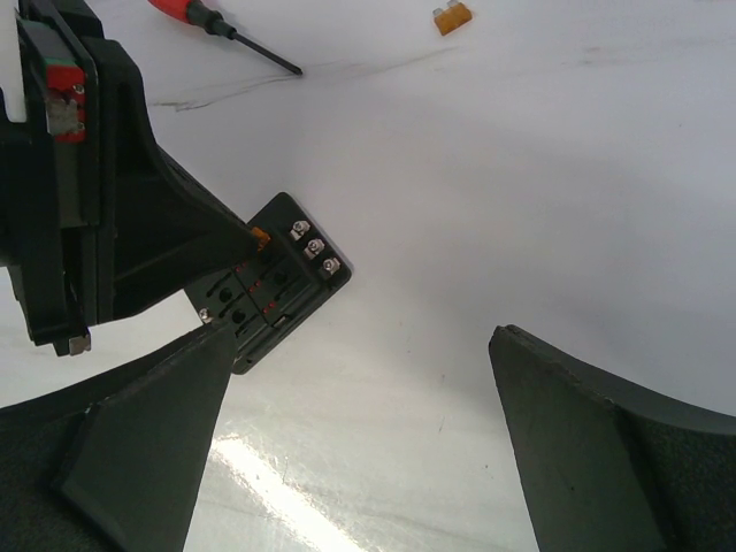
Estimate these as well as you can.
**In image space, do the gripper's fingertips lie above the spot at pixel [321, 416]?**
yes

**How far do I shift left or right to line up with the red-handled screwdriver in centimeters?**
10.4 left

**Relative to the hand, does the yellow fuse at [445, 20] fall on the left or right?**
right

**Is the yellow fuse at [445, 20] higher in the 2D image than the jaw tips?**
yes

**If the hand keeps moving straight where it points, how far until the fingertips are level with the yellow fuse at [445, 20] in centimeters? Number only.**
19.9

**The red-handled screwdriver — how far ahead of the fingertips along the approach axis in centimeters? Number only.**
25.4

